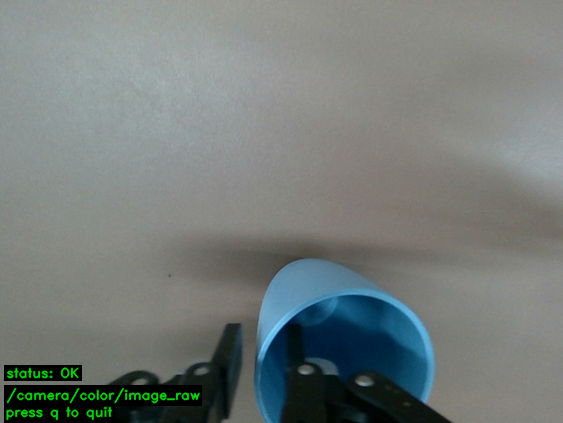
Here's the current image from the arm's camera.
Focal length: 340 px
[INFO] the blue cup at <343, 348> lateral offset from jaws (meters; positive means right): 0.046
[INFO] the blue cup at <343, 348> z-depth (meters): 0.202
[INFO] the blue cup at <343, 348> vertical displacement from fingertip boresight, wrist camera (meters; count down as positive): 0.020
